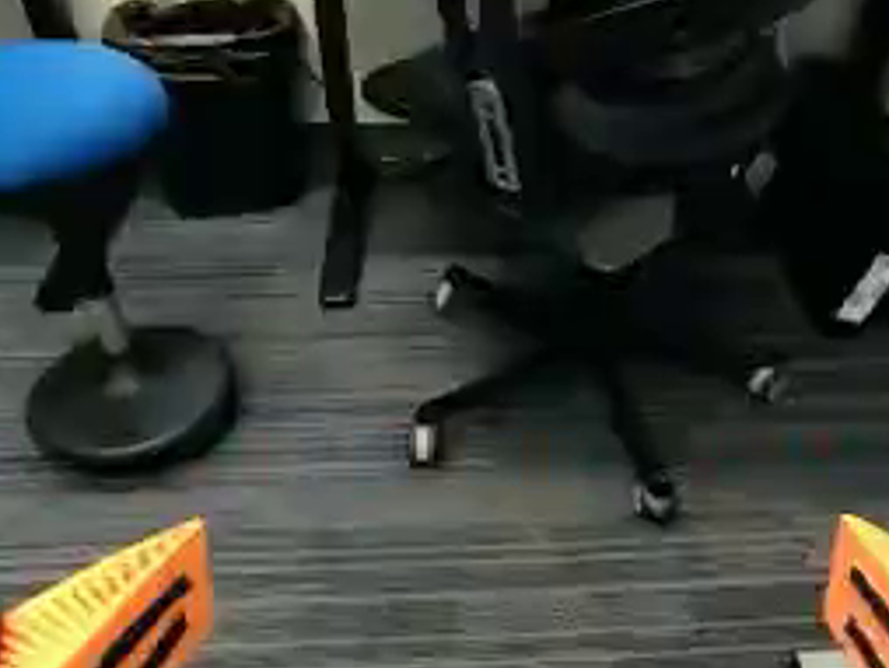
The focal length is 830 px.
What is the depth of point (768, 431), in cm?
138.8
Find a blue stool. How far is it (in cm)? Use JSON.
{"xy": [40, 127], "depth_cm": 92.0}
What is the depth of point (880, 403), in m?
1.438
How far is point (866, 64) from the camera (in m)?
1.760
